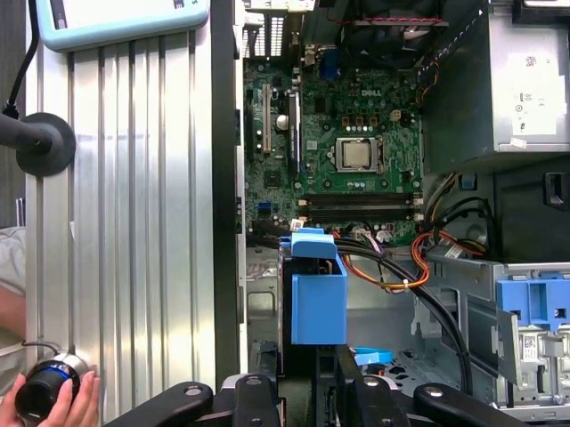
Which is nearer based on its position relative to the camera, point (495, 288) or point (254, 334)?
point (495, 288)

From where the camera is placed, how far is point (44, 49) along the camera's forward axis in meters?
0.465

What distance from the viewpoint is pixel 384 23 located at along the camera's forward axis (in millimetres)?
323

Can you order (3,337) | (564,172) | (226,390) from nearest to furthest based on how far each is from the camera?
(226,390) → (564,172) → (3,337)

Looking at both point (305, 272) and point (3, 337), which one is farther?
point (3, 337)

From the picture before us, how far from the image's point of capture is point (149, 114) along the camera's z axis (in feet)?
1.534

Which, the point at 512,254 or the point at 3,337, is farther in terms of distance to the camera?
the point at 3,337

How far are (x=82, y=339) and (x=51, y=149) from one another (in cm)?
24.8

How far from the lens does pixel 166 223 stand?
1.514 feet

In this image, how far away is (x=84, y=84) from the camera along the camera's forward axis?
466 mm

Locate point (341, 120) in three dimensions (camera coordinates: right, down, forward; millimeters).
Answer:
(74, -127, 461)

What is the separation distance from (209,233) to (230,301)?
0.601 ft

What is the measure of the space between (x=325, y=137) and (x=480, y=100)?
182mm

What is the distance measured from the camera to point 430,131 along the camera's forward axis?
1.493ft

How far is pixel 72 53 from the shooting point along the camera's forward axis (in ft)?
1.535

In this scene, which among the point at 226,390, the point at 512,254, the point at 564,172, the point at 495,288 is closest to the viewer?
the point at 226,390

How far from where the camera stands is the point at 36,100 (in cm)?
46.2

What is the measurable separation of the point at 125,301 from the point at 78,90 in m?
0.287

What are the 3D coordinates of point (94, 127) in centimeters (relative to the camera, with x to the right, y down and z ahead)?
(-25.2, -11.9, 46.3)

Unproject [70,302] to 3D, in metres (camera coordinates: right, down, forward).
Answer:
(-0.280, 0.110, 0.455)

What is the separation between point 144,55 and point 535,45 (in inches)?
17.83

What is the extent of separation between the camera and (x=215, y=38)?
0.982 feet

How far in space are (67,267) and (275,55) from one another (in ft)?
1.257
